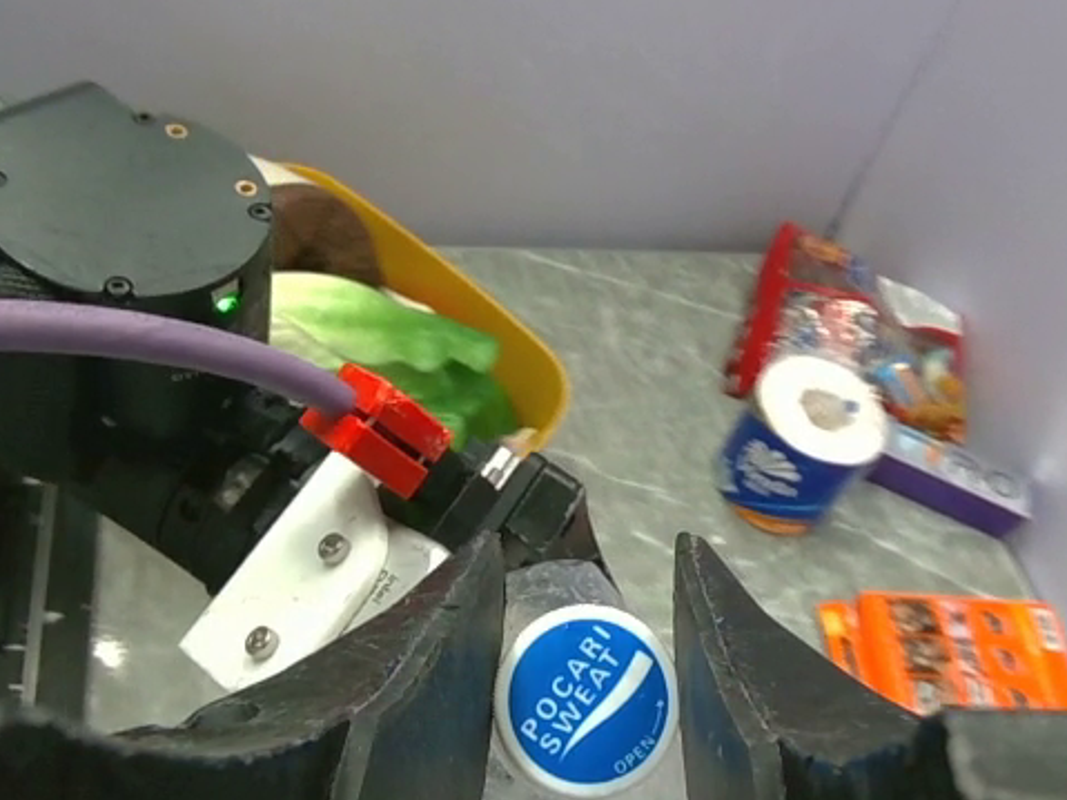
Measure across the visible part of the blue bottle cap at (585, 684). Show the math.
Physical size: about 2.8 cm
Endpoints: (585, 605), (585, 796)
Apparent size = 796 - 605 = 191 px
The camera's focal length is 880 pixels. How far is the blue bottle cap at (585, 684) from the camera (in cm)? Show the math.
Depth = focal length * physical size / apparent size = 880 * 2.8 / 191 = 12.9 cm
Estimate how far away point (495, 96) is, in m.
0.734
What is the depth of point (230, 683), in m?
0.151
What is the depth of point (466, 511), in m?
0.167
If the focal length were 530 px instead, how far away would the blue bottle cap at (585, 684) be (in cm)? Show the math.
Depth = focal length * physical size / apparent size = 530 * 2.8 / 191 = 7.8 cm
